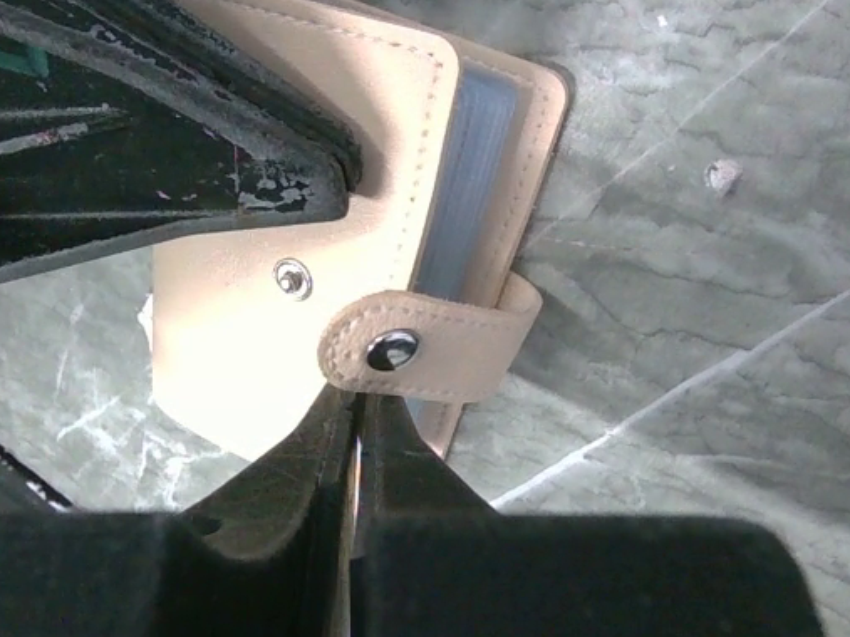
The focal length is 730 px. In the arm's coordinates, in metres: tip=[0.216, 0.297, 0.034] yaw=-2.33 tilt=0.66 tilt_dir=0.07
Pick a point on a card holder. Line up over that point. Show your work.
Card holder: at (279, 300)
Where the gripper would land: (424, 338)
Error right in the picture ≈ -0.018 m
Error up in the picture ≈ 0.017 m
Picture right, in the arm's axes = (cos(yaw), sin(yaw)) = (cos(-2.33), sin(-2.33)) = (-0.688, -0.725)
Picture up, in the arm's axes = (-sin(yaw), cos(yaw)) = (0.725, -0.688)
Move = error right * picture right + error up * picture up = -0.018 * (-0.688, -0.725) + 0.017 * (0.725, -0.688) = (0.025, 0.001) m
New position = tip + move = (0.216, 0.297) + (0.025, 0.001) = (0.241, 0.298) m
Length of the move = sqrt(0.025^2 + 0.001^2) = 0.025 m
Already lined up (within 0.02 m)? 0.025 >= 0.02, so no
